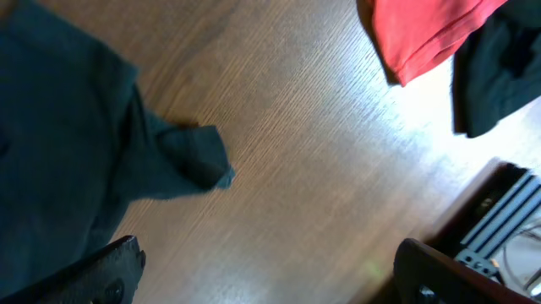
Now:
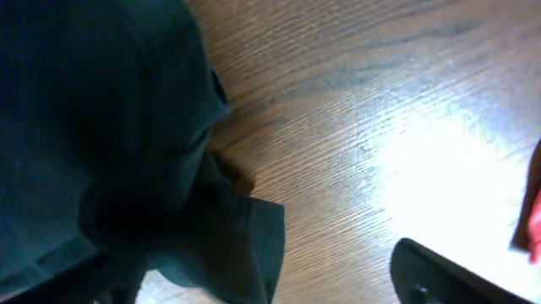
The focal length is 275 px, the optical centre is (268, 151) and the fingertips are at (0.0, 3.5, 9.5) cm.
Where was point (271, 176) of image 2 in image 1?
[205, 115]
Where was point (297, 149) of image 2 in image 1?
[209, 91]
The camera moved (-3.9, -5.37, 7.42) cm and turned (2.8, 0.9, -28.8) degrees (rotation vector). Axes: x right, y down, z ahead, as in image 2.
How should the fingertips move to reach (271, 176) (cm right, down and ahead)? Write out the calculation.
Match in image 1: (205, 115)
Lens distortion: small
Corrected for the turn = (205, 115) rotated by (-2.8, -0.9, 28.8) degrees = (223, 101)
Parallax in y = 101 - 176 = -75 px
Pixels from centre = 101 - 151 = -50 px
Depth = (focal length · move down - pixels from centre · move ahead) / parallax = (275 · (-5.37) - (-50) · 7.42) / (-75) = (-1476.75 - (-371)) / (-75) = -1105.75 / (-75) = 14.7 cm
Right of the camera = (x - centre x) · depth / focal length = (271 - 268) · 14.7 / 275 = 0.2 cm
Down from the camera = (y - centre y) · depth / focal length = (176 - 151) · 14.7 / 275 = 1.3 cm
From the fingertips = (right, down, depth) - fingertips = (0.2, 1.3, 14.7) - (0.0, 3.5, 9.5) = (0.2, -2.2, 5.2) cm
Between the fingers? no
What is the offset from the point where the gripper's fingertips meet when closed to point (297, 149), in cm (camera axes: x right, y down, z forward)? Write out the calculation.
Match in image 1: (209, 91)
Lens distortion: small
Corrected for the turn = (209, 91) rotated by (-2.8, -0.9, 28.8) degrees = (238, 82)
Parallax in y = 82 - 149 = -67 px
Pixels from centre = 82 - 151 = -69 px
Depth = (focal length · move down - pixels from centre · move ahead) / parallax = (275 · (-5.37) - (-69) · 7.42) / (-67) = (-1476.75 - (-511.98)) / (-67) = -964.77 / (-67) = 14.4 cm
Right of the camera = (x - centre x) · depth / focal length = (297 - 268) · 14.4 / 275 = 1.5 cm
Down from the camera = (y - centre y) · depth / focal length = (149 - 151) · 14.4 / 275 = -0.1 cm
From the fingertips = (right, down, depth) - fingertips = (1.5, -0.1, 14.4) - (0.0, 3.5, 9.5) = (1.5, -3.6, 4.9) cm
Between the fingers? no
